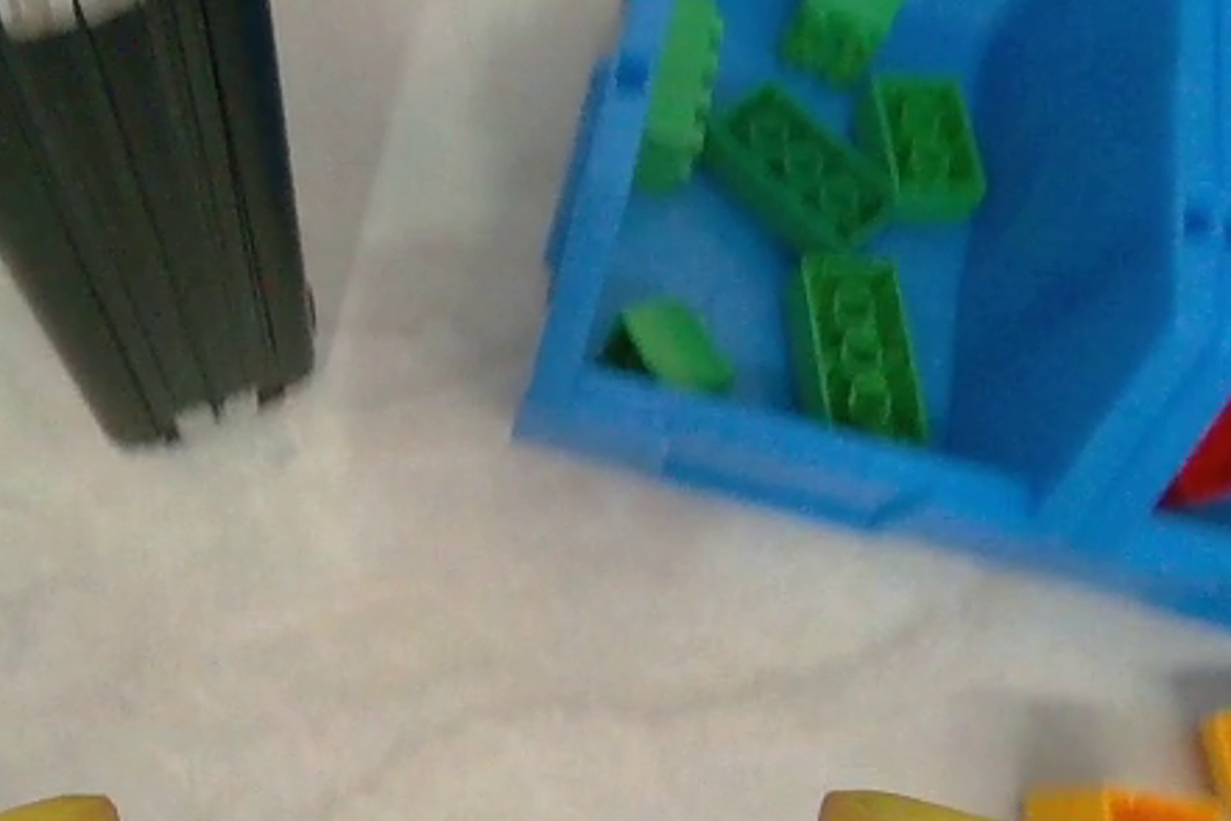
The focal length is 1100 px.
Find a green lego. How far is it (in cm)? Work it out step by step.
Position in the image: (844, 302)
Opposite edges: (794, 363), (912, 339)
Size in pixels = sqrt((912 - 794)^2 + (363 - 339)^2) = 120 px
Physical size: about 3.7 cm
Distance from the camera = focal length * physical size / size in pixels = 1100 * 3.7 / 120 = 33.9 cm
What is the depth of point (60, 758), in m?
0.31
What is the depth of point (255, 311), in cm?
27.6
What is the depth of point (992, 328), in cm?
35.0
